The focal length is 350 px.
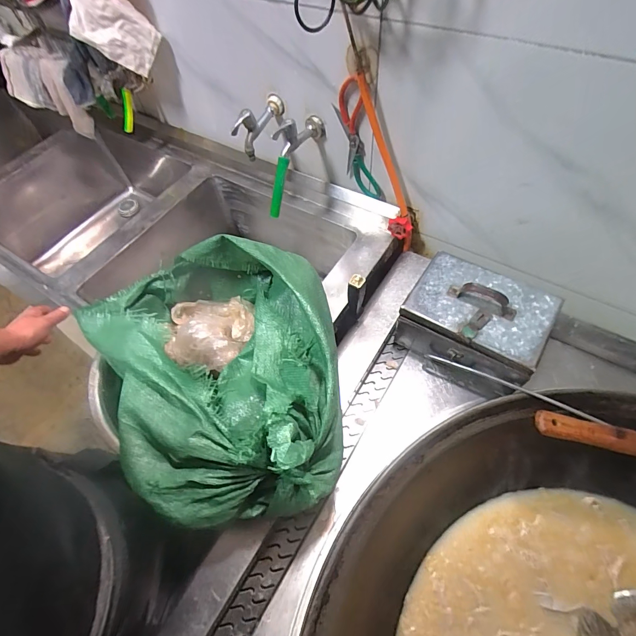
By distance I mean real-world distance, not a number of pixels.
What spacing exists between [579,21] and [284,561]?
2.994ft

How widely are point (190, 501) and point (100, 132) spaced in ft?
4.338

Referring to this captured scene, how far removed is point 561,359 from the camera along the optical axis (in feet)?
2.390

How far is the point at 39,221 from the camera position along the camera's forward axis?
1264 mm

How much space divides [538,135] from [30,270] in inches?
44.60

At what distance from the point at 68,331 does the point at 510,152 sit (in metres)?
1.912

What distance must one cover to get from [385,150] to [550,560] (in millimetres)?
862

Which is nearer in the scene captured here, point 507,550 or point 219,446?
point 219,446

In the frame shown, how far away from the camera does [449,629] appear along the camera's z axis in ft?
2.007

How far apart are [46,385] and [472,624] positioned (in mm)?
1802

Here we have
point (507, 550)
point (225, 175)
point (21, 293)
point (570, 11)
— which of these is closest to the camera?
point (570, 11)

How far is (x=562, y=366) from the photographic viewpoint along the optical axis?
72.3 centimetres

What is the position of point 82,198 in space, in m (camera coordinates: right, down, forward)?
(-0.930, -0.472, 1.381)

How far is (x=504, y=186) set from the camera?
2.128 ft

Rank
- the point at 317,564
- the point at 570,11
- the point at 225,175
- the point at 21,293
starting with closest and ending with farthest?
the point at 570,11, the point at 317,564, the point at 225,175, the point at 21,293

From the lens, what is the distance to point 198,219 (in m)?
1.222

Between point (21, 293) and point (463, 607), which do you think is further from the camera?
point (21, 293)

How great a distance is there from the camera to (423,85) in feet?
2.000

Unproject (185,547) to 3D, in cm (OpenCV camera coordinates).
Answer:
(-20.6, 35.9, 54.7)

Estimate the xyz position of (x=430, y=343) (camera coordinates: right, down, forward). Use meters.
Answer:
(0.230, 0.052, 0.715)

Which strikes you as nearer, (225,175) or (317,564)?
(317,564)

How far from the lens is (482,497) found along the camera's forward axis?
0.699 m

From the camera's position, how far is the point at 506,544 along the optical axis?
66.6 centimetres
